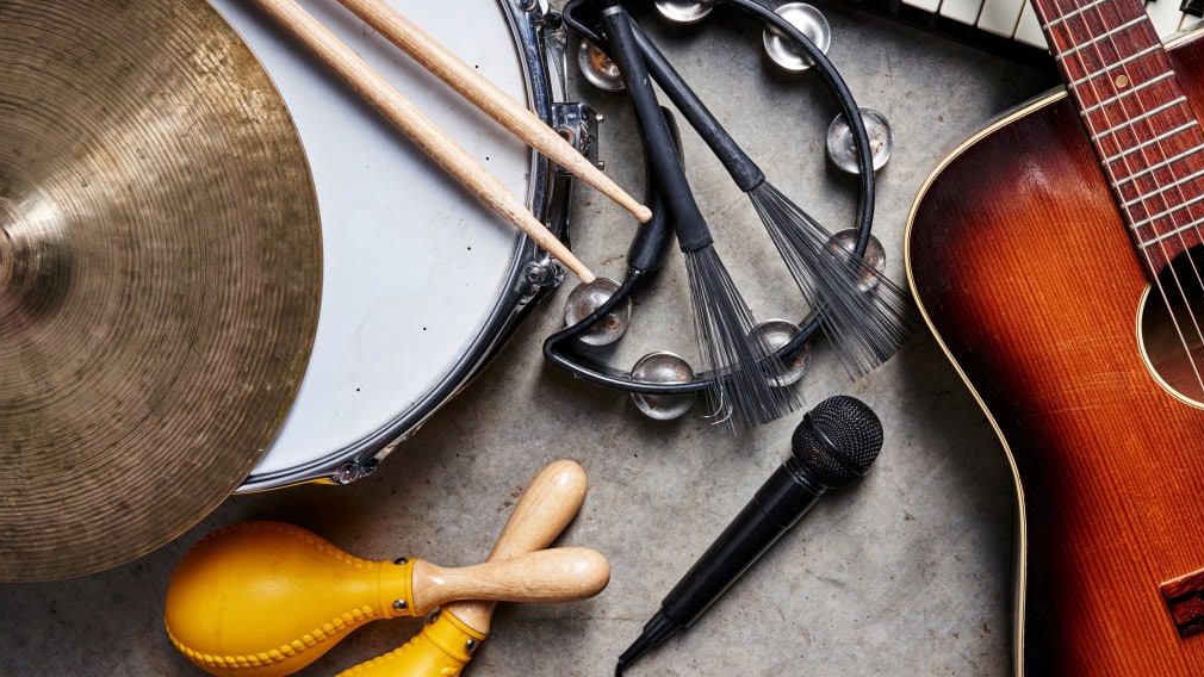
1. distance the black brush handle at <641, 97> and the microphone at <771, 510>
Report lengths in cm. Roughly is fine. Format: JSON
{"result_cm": 25}
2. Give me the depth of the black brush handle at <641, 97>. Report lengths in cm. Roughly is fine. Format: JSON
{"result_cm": 64}
